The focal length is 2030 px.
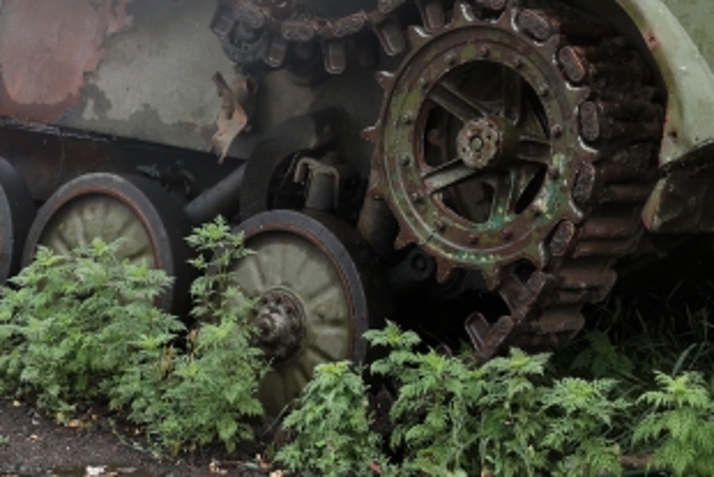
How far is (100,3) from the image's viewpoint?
8.58m

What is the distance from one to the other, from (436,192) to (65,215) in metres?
1.96

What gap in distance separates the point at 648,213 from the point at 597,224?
0.17 m

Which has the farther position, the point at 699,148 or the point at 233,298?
the point at 233,298

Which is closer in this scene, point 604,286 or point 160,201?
point 604,286

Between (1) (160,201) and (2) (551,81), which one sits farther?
(1) (160,201)

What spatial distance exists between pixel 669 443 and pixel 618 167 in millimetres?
878

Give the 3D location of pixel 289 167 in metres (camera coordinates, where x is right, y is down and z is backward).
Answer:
(-0.26, -0.27, -7.79)

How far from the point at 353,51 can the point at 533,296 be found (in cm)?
135

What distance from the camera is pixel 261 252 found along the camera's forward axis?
7.46 m

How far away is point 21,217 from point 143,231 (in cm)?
76

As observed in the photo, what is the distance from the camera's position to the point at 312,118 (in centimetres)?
773

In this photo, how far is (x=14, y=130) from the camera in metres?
9.31

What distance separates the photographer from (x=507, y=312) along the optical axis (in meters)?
7.19

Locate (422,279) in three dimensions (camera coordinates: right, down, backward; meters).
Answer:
(0.24, 0.15, -7.53)

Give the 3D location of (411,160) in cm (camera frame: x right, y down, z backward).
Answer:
(18, -26, -689)

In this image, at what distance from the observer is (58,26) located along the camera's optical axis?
8.74m

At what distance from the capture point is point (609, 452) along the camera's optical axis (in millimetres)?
6619

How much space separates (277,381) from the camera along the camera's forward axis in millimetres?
7416

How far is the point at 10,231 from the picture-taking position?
327 inches

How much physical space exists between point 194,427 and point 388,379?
73cm
